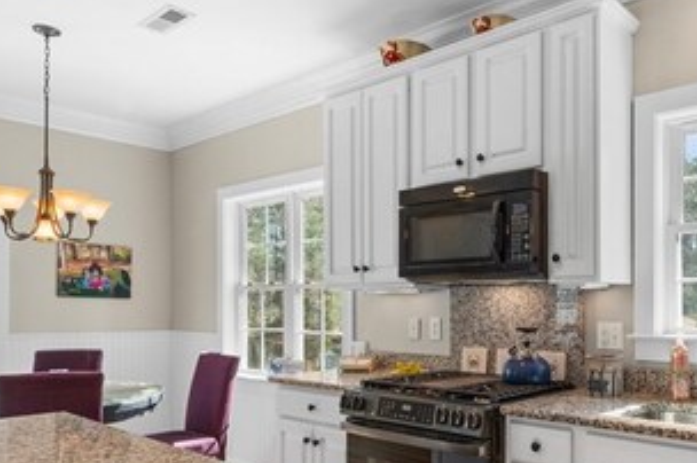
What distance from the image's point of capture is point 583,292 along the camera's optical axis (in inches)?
112

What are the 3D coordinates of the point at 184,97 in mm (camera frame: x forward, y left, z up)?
(5062, 1065, 882)

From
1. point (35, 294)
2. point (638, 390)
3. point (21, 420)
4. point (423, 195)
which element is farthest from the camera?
point (35, 294)

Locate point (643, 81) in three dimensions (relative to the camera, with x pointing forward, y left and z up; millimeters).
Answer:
(2739, -1241, 633)

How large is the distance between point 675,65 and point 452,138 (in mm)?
996

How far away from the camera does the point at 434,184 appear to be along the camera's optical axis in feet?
10.3

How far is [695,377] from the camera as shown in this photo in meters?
2.38

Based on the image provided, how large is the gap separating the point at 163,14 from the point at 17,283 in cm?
235

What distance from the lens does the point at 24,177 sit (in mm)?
5181

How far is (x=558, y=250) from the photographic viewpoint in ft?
8.70

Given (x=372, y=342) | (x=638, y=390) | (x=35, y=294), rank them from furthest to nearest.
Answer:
(x=35, y=294)
(x=372, y=342)
(x=638, y=390)

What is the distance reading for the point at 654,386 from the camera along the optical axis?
2.50m

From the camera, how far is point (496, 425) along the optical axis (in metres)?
2.36

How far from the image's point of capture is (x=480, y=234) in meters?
2.85

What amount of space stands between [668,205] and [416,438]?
142cm

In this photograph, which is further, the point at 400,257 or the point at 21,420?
the point at 400,257

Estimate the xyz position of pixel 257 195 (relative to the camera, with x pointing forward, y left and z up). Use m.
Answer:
(4.99, 0.59, 0.22)

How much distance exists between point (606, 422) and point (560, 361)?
0.81m

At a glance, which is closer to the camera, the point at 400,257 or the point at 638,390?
the point at 638,390

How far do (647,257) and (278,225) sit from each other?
9.40ft

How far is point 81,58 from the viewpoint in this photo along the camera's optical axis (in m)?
4.40

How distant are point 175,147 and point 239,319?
1589mm

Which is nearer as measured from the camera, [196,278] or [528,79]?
[528,79]
